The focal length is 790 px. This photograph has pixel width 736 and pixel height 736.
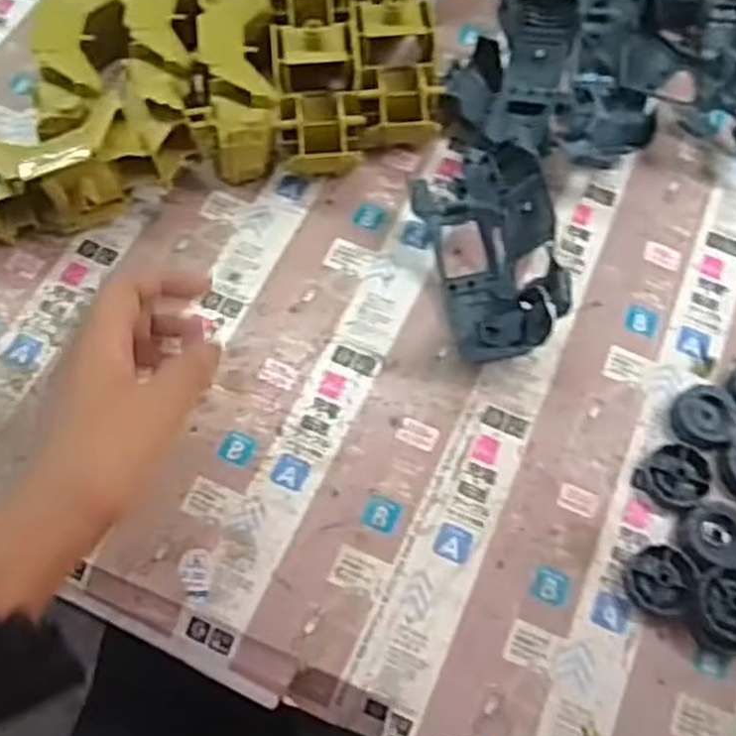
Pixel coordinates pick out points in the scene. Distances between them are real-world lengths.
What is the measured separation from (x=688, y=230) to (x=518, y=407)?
18.5 cm

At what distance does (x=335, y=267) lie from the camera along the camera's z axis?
53.3 cm

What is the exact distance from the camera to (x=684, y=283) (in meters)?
0.544

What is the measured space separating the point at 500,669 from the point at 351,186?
33.3cm

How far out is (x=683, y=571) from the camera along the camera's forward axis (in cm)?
44.3

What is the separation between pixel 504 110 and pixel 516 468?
0.268 metres

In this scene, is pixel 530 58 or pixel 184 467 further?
pixel 530 58

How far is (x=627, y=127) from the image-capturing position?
55.4cm

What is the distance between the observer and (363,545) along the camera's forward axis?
0.448 meters

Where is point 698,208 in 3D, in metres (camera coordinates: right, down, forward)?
(0.228, -0.108, 0.569)

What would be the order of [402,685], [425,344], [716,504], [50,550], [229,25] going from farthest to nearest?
[229,25] → [425,344] → [716,504] → [402,685] → [50,550]

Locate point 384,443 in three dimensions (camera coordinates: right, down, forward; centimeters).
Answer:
(1.0, 4.7, 47.7)

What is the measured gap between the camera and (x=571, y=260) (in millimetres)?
542

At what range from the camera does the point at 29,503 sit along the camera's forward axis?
0.302 metres

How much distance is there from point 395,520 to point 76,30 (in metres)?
0.401

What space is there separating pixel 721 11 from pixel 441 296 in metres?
0.325

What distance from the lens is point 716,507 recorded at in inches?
18.05

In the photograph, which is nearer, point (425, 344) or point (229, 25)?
point (425, 344)

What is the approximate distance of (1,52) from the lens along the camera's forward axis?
2.031ft

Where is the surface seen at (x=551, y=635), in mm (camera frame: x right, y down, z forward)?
(101, 148, 431)

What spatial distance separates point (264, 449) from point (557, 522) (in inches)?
7.05

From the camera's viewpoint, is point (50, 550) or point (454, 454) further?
point (454, 454)

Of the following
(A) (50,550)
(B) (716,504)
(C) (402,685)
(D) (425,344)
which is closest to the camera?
(A) (50,550)
